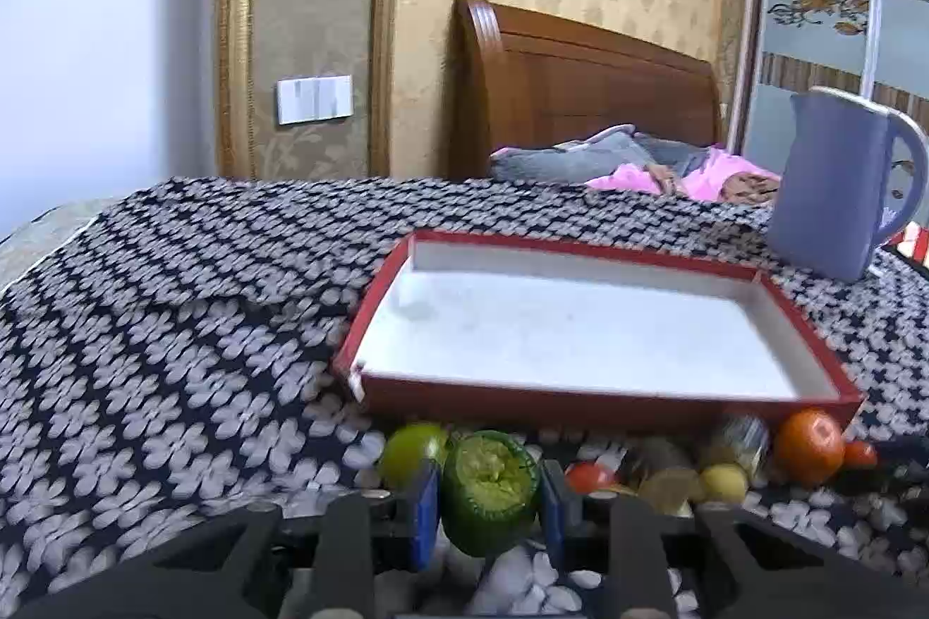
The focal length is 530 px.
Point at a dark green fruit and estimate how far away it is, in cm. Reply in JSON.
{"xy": [489, 492], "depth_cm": 13.5}
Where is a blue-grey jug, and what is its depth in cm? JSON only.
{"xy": [840, 184], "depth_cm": 51.2}
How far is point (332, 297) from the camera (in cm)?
37.2
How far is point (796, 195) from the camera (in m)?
0.56
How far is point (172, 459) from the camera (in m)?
0.23
